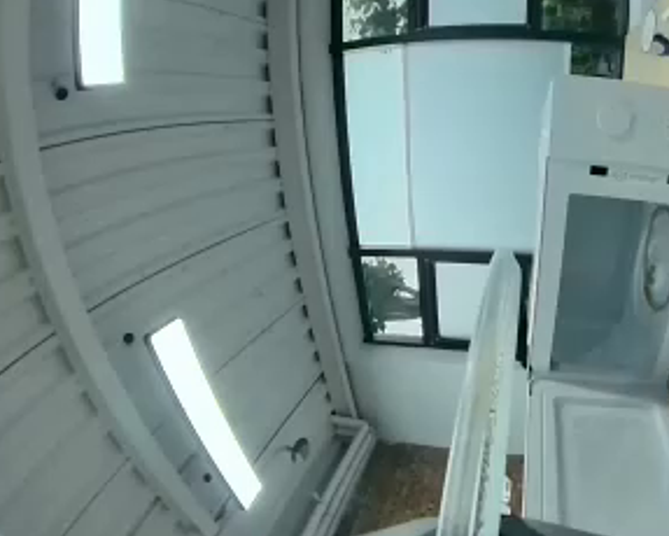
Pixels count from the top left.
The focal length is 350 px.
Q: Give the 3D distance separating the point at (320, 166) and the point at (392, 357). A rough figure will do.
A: ~1.8 m.
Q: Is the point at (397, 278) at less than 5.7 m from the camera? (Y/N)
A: Y.
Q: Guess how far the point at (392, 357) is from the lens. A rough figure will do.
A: ~3.3 m.
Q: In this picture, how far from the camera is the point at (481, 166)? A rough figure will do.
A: ~2.5 m.
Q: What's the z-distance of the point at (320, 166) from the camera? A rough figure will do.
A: ~3.0 m.
